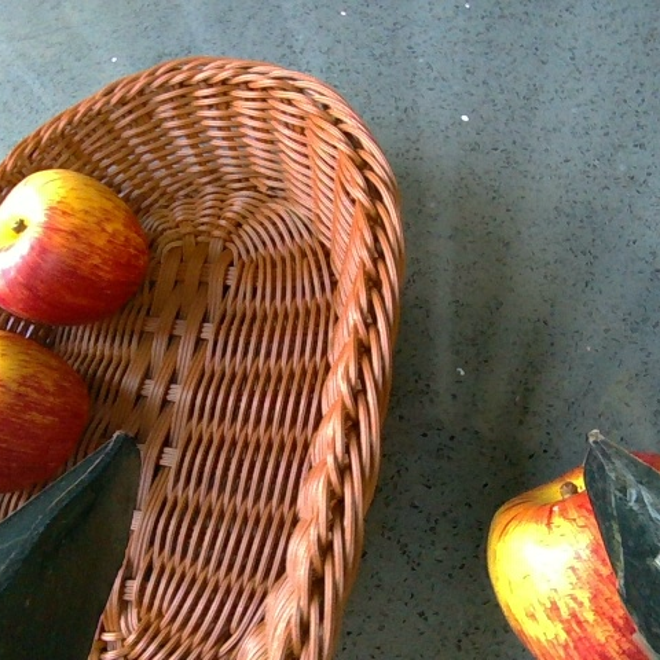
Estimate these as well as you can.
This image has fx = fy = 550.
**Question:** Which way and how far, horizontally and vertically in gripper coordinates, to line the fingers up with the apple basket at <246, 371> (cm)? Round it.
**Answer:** Left by 4 centimetres; down by 7 centimetres.

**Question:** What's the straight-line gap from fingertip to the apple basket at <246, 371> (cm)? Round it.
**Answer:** Roughly 16 centimetres.

